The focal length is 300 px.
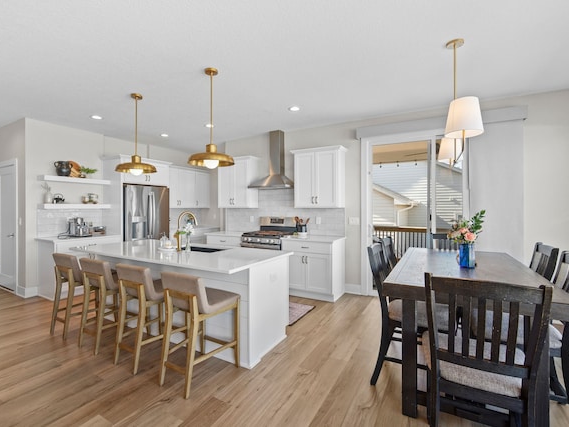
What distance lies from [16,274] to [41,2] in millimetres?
4286

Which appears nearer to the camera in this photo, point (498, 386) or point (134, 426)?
point (498, 386)

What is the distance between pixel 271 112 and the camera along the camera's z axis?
4193 millimetres

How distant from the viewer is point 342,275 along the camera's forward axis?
462cm

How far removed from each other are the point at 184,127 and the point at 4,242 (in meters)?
3.43

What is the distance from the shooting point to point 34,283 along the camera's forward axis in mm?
4498

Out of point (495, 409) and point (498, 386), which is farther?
point (495, 409)

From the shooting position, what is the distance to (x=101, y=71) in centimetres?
288

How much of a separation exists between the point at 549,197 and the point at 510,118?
101cm

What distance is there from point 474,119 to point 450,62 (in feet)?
2.82

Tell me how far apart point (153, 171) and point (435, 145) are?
368cm

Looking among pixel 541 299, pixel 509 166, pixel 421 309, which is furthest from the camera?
pixel 509 166

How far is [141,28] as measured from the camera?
222 centimetres

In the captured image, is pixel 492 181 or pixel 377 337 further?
pixel 492 181

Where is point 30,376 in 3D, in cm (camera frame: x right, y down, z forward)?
(-199, 128, 233)

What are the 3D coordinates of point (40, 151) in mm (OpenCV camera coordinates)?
(-3684, -936, 4503)

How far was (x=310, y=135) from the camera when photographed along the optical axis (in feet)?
16.4

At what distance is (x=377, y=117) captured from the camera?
14.6ft

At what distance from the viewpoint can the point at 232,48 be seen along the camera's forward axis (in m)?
2.51

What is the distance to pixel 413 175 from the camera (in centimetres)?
553

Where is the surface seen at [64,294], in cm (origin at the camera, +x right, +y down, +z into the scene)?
(-329, 121, 446)

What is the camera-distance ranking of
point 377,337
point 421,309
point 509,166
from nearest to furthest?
point 421,309 < point 377,337 < point 509,166

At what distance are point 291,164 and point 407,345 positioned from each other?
3772mm
